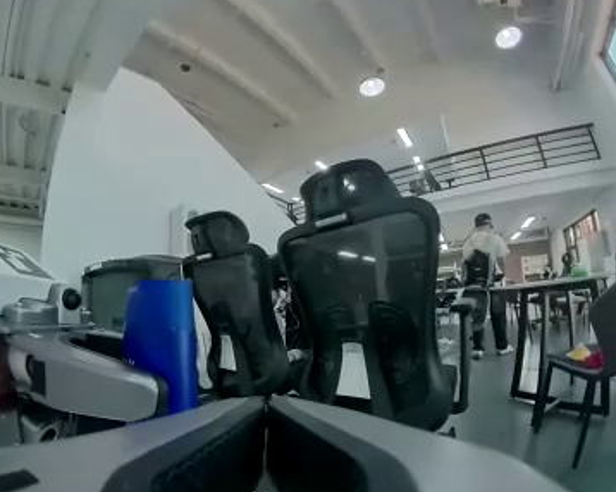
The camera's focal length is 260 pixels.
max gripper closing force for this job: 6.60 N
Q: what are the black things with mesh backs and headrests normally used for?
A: they're for sitting on, usually at a desk.
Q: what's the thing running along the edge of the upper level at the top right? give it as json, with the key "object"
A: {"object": "black metal railing"}
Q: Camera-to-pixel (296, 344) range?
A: 48.0 inches.
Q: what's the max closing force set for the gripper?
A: the max closing force is 6.60 N.
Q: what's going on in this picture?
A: it's a wrist or gripper camera view of a big open workspace with mesh office chairs, a blue object by the gripper, a person standing further back and a railed upper level.
